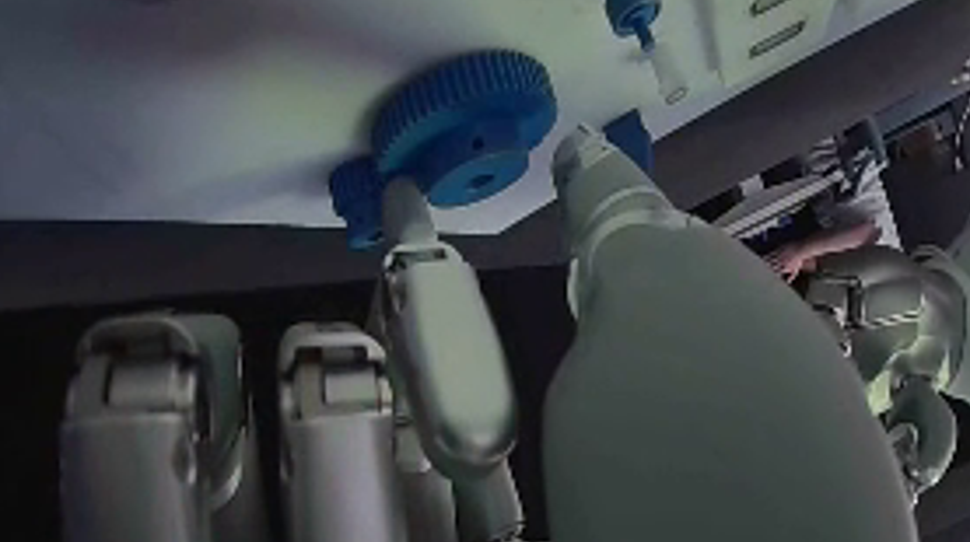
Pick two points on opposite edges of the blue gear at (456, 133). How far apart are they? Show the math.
Real span ≈ 5.6 cm
Opposite edges: (378, 173), (550, 87)
Span in the image = √((550 - 378)² + (173 - 87)²) = 192 px
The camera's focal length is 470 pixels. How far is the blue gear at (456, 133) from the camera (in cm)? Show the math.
Distance = focal length · real span / span in the image = 470 · 5.6 / 192 = 13.7 cm
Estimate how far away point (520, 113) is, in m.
0.137
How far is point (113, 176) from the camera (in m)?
0.094
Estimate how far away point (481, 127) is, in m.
0.133
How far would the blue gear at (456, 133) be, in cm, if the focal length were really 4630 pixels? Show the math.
Distance = focal length · real span / span in the image = 4630 · 5.6 / 192 = 135.0 cm
